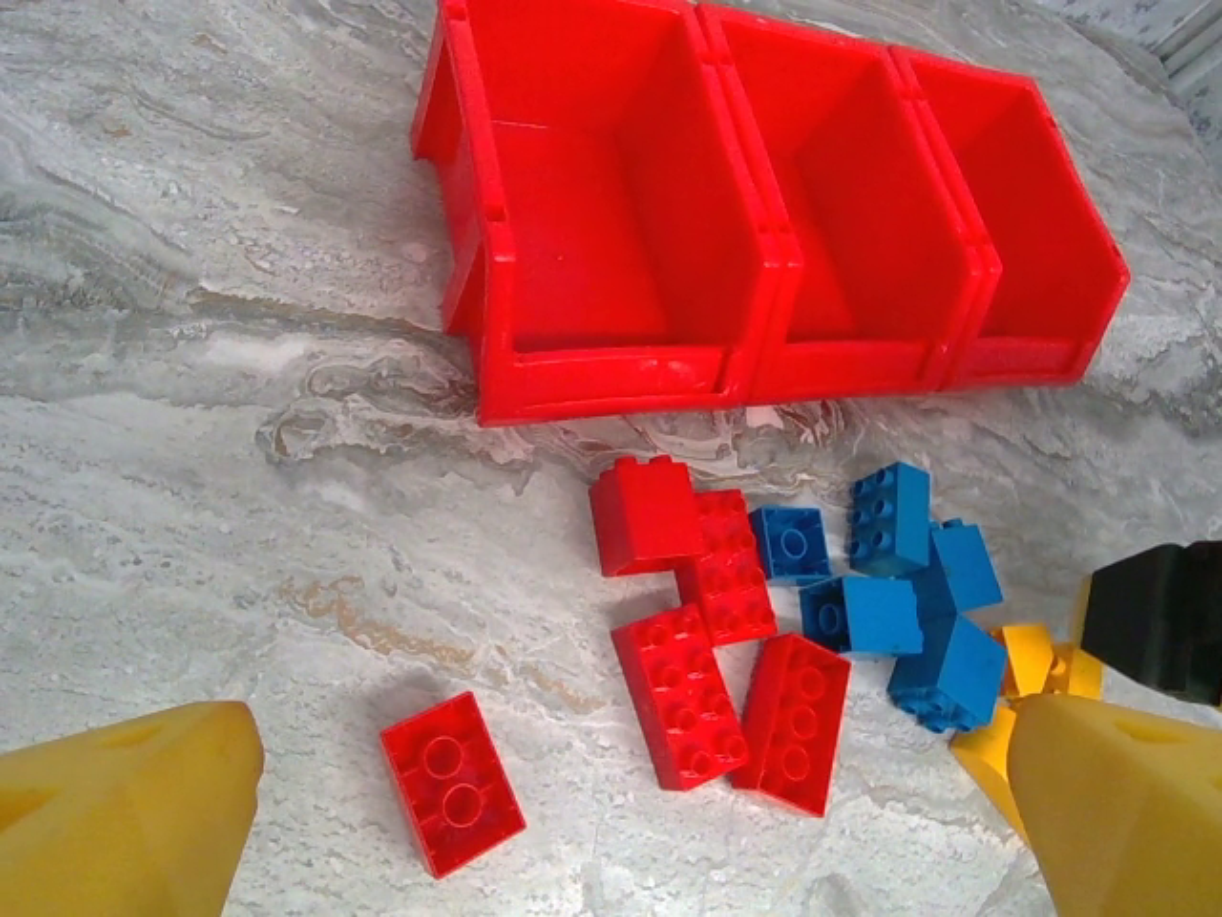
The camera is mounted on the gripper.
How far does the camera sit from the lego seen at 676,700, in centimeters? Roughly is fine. 28 cm
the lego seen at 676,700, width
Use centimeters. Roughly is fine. 4 cm
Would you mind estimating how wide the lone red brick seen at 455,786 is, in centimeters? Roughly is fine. 3 cm
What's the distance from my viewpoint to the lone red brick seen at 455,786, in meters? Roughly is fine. 0.24 m
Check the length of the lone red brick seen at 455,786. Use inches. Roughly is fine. 2 in
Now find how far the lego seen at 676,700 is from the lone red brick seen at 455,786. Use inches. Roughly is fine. 3 in
